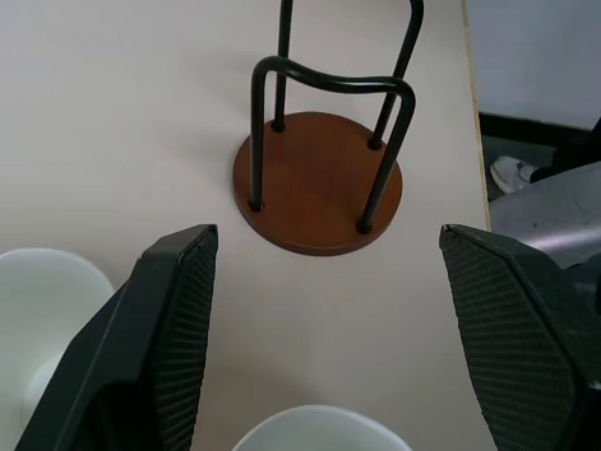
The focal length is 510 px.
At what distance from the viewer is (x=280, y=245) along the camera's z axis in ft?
0.985

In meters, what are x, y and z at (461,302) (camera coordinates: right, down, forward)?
(0.030, 0.014, 0.097)

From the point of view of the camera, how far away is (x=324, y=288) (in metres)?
0.291

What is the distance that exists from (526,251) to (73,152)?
0.315 meters

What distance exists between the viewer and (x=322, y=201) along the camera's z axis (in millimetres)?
309

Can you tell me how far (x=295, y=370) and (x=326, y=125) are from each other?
0.162 m

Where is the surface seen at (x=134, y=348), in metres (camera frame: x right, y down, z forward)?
(-0.021, 0.016, 0.063)

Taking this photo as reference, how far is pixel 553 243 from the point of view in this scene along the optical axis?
1.591 ft

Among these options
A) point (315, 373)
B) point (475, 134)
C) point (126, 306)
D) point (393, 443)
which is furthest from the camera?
point (475, 134)

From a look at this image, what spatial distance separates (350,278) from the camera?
295mm

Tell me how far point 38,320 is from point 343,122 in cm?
22.1

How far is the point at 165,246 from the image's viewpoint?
0.083 metres

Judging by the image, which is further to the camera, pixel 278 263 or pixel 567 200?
pixel 567 200

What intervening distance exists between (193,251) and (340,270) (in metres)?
0.220

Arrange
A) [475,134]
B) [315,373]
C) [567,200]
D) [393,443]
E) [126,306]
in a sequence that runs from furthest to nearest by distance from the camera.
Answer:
[567,200], [475,134], [315,373], [393,443], [126,306]

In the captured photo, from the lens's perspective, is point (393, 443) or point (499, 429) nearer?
point (499, 429)

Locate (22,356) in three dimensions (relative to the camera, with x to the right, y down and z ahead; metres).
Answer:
(-0.123, 0.058, 0.218)

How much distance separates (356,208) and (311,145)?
54 millimetres

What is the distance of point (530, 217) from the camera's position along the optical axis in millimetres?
519

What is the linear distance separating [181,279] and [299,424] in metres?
0.132

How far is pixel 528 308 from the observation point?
7.1 cm

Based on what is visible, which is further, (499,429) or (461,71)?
(461,71)

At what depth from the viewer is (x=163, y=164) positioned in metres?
0.327
